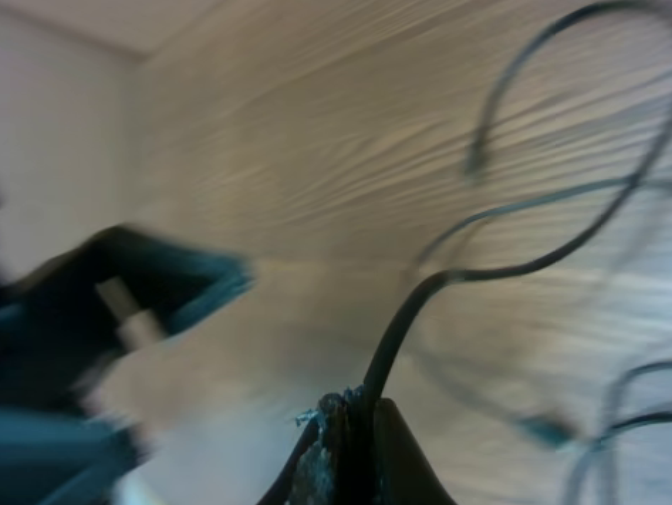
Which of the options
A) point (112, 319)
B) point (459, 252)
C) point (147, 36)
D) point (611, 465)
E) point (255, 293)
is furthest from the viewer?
point (147, 36)

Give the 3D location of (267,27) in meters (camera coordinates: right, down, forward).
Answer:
(-0.085, -0.284, 0.588)

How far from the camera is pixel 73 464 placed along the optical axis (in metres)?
0.142

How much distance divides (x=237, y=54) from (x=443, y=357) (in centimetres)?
50.0

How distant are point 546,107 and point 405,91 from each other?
13.7 cm

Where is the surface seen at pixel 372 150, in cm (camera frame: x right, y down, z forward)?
(3.6, -9.8, 44.0)

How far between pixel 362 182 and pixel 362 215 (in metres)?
0.032

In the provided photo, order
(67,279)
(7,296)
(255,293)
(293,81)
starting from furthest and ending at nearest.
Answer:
(255,293) > (293,81) > (67,279) > (7,296)

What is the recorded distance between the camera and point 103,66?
899mm

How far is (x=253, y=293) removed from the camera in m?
0.591

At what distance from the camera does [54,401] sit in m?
0.212

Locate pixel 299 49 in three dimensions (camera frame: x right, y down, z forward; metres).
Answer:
(-0.042, -0.235, 0.536)

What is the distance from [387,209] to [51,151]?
2.348 ft

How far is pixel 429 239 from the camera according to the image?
0.385 m

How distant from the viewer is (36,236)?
84.5 cm

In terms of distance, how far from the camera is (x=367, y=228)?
0.442m

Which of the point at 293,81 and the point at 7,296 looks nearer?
the point at 7,296

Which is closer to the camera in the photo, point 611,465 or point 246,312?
point 611,465

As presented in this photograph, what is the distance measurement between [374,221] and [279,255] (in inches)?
6.17

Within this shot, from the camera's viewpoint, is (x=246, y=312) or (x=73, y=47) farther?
(x=73, y=47)

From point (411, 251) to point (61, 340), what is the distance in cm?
26.6

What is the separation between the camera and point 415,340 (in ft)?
1.296

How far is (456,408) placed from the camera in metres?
0.361
